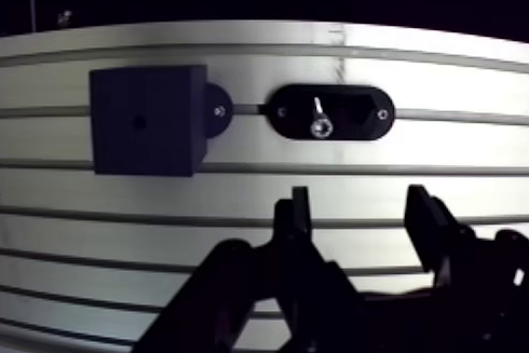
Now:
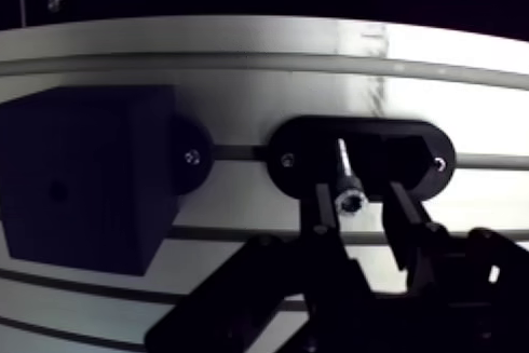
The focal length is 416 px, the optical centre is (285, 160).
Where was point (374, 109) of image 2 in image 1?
[337, 79]
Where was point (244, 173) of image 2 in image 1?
[252, 122]
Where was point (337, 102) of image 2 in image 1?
[313, 74]
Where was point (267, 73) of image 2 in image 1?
[266, 57]
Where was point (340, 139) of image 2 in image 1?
[316, 98]
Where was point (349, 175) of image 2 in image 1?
[319, 115]
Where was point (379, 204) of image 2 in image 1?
[344, 143]
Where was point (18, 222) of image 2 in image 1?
[105, 147]
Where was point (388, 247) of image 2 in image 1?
[353, 177]
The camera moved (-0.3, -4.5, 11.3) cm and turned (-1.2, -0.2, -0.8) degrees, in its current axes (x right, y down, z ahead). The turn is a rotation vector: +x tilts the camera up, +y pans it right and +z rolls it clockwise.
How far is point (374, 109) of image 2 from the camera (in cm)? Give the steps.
In image 1: (337, 79)
Lens distortion: small
Corrected for the turn = (337, 79) rotated by (1.2, 0.2, 0.8) degrees = (340, 71)
Parallax in y = 71 - 109 = -38 px
Pixels from centre = 71 - 160 = -89 px
Depth = (focal length * move down - pixels from centre * move ahead) / parallax = (416 * (-4.5) - (-89) * 11.3) / (-38) = (-1872 - (-1005.7)) / (-38) = -866.3 / (-38) = 22.8 cm
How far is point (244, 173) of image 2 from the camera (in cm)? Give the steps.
In image 1: (252, 122)
Lens distortion: small
Corrected for the turn = (252, 122) rotated by (1.2, 0.2, 0.8) degrees = (254, 113)
Parallax in y = 113 - 173 = -60 px
Pixels from centre = 113 - 160 = -47 px
Depth = (focal length * move down - pixels from centre * move ahead) / parallax = (416 * (-4.5) - (-47) * 11.3) / (-60) = (-1872 - (-531.1)) / (-60) = -1340.9 / (-60) = 22.3 cm
